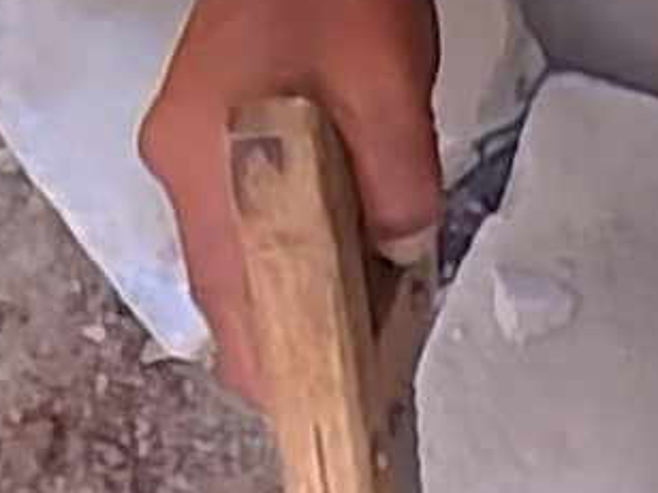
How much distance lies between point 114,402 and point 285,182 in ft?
1.17

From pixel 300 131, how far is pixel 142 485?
0.36 m

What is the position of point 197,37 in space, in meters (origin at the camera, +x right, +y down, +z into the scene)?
(-0.035, -0.056, 0.450)

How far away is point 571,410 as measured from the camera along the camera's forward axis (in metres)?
0.64

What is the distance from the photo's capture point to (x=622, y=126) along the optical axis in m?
0.67

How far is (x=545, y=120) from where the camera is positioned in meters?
0.68

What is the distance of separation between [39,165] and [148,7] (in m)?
0.07

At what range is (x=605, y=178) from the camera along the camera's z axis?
2.179ft

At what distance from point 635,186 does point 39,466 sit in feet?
0.96

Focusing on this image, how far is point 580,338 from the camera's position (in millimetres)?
641

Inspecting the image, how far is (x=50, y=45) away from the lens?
2.165 feet

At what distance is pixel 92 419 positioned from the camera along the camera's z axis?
75.3cm

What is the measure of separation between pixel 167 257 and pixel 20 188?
0.467 ft

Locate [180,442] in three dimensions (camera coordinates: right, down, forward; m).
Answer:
(-0.066, 0.088, 0.750)

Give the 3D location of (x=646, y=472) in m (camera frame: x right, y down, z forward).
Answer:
(0.121, 0.087, 0.625)

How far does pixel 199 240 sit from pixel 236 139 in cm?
3.6

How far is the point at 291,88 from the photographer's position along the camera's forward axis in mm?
425

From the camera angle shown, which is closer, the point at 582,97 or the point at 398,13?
the point at 398,13

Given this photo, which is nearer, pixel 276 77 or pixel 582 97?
pixel 276 77

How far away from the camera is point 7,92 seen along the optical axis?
2.189 ft

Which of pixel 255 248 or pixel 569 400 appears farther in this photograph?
pixel 569 400
